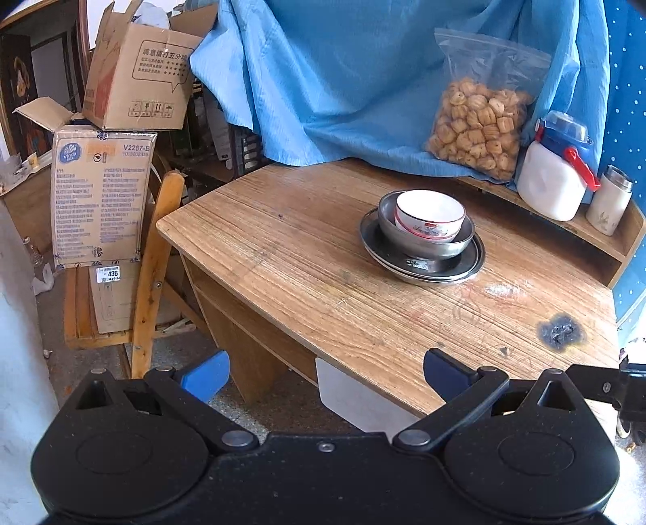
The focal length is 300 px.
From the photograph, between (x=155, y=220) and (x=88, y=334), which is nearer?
(x=155, y=220)

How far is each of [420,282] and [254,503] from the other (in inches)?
12.38

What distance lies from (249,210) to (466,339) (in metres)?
0.364

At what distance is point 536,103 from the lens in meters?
0.318

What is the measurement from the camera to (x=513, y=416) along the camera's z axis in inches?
2.37

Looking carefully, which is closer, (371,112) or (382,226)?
(382,226)

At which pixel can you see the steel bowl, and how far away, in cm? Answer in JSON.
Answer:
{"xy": [431, 251], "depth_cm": 32.9}

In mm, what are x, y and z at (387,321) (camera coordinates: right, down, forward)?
(65, 47, 311)

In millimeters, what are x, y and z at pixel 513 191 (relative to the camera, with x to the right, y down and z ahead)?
(308, -140, 415)

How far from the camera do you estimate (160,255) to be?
0.575m

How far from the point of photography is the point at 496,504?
0.035 meters

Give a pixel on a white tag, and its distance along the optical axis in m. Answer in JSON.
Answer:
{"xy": [109, 274], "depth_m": 0.554}

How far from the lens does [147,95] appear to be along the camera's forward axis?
0.388 metres

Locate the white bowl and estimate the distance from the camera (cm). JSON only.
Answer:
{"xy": [430, 216], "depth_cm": 33.1}

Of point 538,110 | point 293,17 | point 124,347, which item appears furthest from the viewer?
point 124,347

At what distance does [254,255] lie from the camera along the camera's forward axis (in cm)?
38.4

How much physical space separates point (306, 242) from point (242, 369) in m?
0.520

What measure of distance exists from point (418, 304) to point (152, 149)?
523 mm

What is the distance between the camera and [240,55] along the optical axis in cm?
41.1

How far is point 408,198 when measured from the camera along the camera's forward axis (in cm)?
36.4
